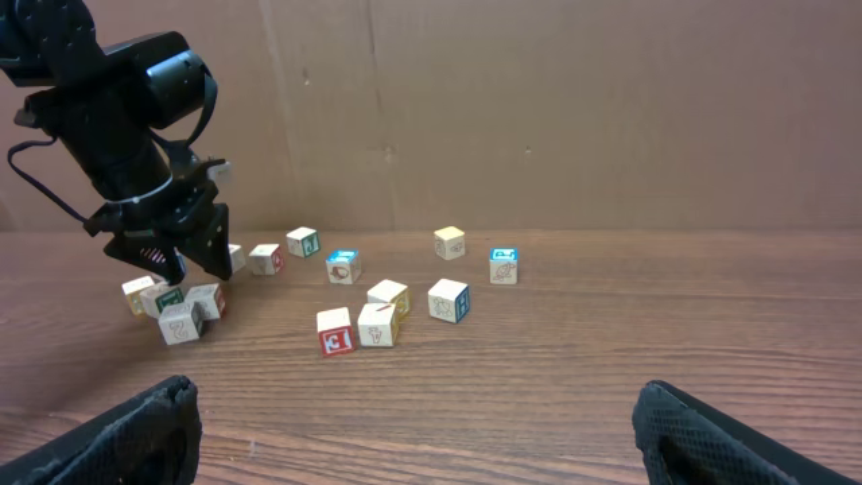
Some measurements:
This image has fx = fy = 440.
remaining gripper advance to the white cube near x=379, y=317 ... 26cm
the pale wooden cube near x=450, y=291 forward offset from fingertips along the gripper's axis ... 30cm
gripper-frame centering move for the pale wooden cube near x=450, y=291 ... right by 2cm and down by 15cm
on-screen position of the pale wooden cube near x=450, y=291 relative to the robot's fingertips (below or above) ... above
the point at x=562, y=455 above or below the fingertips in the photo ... below
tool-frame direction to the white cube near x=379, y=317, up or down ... down
